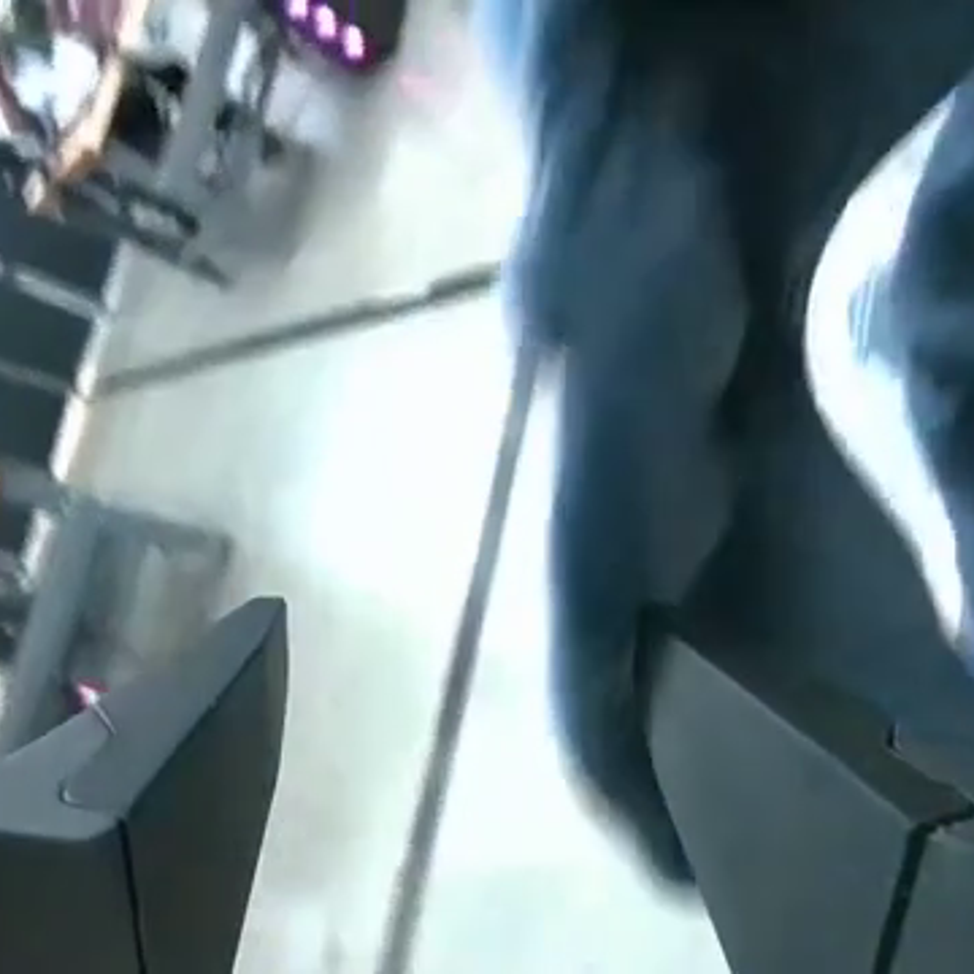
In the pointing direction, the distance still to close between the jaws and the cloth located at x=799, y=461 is 0.02 metres.
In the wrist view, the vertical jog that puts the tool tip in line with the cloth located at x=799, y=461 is 0.02 metres up.
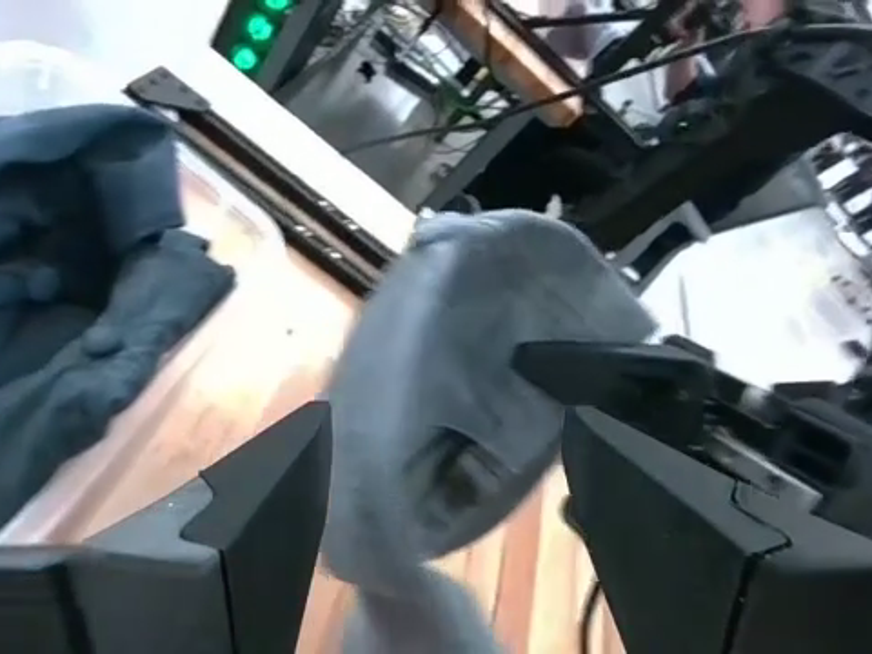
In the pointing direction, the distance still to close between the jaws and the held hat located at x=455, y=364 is 0.12 metres.
